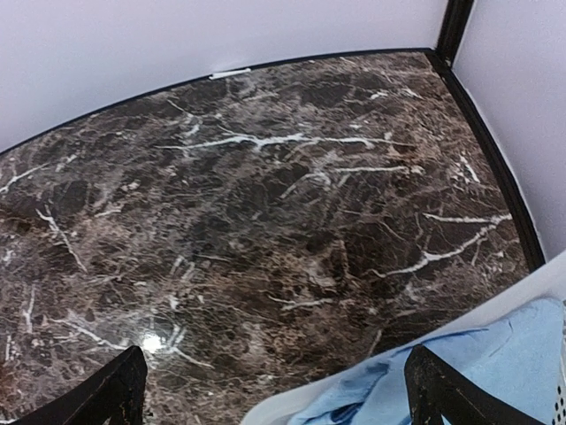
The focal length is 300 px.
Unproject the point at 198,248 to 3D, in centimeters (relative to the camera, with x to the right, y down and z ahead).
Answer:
(-8.1, 3.7, 31.4)

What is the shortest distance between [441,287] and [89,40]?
0.565 meters

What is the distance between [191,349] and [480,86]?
1.776 feet

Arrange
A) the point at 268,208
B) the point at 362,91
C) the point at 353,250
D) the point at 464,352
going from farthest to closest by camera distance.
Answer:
the point at 362,91, the point at 268,208, the point at 353,250, the point at 464,352

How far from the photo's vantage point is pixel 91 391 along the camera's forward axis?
0.200 feet

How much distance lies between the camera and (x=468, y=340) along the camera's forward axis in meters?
0.143

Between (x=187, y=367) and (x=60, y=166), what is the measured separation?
372 millimetres

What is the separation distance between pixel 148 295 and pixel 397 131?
0.347 meters

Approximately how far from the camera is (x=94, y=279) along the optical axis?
1.029ft

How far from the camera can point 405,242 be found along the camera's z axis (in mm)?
287

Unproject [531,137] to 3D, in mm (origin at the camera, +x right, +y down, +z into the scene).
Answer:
(337, -99, 290)

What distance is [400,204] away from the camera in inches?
12.00

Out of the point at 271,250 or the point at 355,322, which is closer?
the point at 355,322

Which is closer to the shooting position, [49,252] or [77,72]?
[49,252]

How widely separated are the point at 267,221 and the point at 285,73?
0.231 meters

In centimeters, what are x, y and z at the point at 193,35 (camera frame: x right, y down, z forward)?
(-12.2, -26.5, 38.9)

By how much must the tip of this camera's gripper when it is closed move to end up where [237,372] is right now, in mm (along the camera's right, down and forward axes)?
(-36, 97, 163)

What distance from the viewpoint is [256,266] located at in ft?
0.976

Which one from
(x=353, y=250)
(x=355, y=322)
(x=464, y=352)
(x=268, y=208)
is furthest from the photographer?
(x=268, y=208)

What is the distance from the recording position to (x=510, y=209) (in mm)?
283

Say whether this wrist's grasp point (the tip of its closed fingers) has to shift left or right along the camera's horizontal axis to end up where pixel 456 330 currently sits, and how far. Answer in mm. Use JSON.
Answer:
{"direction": "right", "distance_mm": 110}

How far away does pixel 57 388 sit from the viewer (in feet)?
0.849

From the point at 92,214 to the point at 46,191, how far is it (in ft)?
0.425

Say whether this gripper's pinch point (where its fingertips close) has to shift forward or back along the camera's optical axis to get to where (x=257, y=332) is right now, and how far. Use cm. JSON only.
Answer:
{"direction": "forward", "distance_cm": 17.7}

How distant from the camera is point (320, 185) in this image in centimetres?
32.6

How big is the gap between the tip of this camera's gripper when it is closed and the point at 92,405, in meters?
0.060

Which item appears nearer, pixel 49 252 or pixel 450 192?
pixel 450 192
